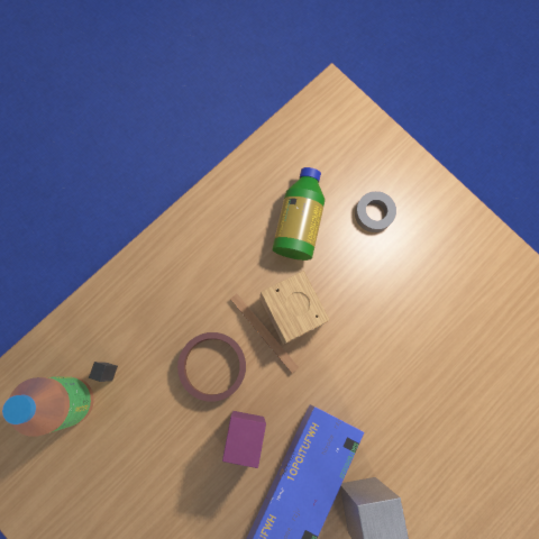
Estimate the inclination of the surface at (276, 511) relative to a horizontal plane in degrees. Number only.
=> 0
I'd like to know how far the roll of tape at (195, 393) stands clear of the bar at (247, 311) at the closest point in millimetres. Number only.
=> 32
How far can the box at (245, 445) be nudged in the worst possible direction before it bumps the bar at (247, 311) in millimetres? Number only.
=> 71
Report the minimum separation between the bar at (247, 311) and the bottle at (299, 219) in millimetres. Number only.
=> 79
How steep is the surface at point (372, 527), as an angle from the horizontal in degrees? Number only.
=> 0
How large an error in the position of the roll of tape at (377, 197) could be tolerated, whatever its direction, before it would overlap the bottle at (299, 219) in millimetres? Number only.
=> 50
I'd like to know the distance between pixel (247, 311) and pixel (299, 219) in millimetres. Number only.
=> 149
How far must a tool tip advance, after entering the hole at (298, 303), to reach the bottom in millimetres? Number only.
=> 3
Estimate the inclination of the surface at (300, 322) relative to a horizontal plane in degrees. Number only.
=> 0
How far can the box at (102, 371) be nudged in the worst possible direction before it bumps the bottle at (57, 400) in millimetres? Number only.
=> 20
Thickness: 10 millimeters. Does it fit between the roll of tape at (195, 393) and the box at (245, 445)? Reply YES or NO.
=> YES.
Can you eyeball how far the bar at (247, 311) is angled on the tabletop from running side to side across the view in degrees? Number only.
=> 50
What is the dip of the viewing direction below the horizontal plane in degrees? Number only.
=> 79
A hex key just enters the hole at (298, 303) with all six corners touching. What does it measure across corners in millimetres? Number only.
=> 32
